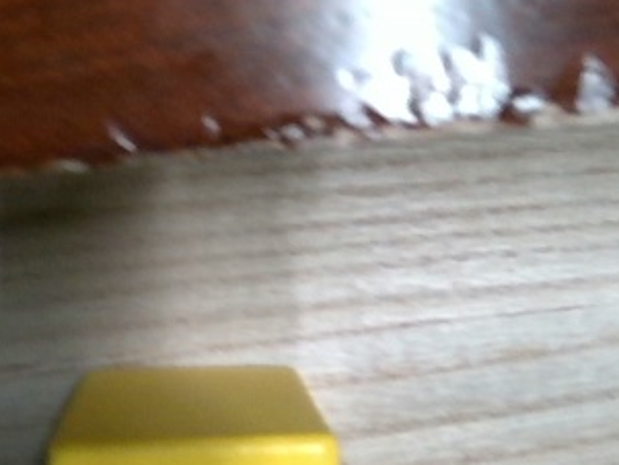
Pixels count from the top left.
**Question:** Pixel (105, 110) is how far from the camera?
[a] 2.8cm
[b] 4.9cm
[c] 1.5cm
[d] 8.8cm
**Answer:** [d] 8.8cm

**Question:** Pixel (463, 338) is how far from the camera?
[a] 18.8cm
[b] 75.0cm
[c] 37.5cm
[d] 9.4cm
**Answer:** [a] 18.8cm

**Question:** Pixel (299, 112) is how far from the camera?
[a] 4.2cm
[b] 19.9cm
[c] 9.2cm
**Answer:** [c] 9.2cm

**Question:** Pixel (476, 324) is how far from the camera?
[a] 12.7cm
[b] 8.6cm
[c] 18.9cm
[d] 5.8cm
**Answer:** [c] 18.9cm

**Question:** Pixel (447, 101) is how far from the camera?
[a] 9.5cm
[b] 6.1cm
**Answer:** [a] 9.5cm

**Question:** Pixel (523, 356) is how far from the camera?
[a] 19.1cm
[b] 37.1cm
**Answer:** [a] 19.1cm

